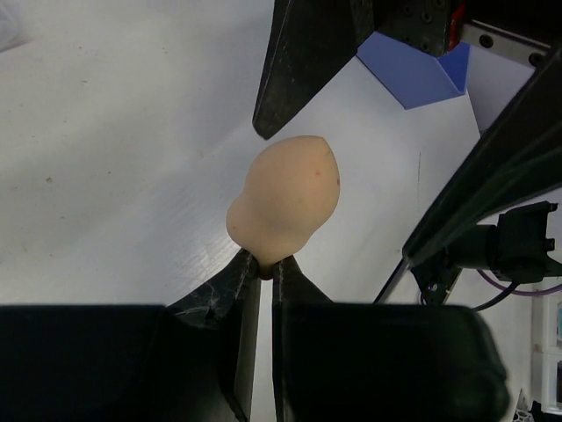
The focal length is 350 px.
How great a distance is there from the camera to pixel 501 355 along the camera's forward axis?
65.7 cm

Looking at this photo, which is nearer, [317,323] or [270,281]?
[317,323]

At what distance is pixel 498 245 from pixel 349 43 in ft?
1.22

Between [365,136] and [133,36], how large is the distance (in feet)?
0.85

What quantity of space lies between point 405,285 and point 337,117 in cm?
22.7

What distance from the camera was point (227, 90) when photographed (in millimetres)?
278

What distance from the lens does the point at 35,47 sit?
195mm

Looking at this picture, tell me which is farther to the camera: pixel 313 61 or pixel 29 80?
pixel 29 80

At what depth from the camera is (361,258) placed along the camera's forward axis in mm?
385

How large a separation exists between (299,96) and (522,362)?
859 mm

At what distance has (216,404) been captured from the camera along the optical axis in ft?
0.22

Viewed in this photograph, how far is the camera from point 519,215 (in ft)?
1.37

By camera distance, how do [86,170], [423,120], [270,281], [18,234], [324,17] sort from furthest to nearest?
[423,120] > [270,281] > [86,170] > [18,234] > [324,17]

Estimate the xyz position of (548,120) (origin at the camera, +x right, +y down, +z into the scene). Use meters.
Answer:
(0.068, -0.024, 0.086)

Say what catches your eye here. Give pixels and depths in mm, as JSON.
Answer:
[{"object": "sponge", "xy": [285, 202], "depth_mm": 110}]

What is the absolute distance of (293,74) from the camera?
0.495 feet

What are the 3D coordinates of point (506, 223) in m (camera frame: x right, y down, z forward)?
(0.281, 0.012, 0.426)

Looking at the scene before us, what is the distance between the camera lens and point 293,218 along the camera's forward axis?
11.3 cm
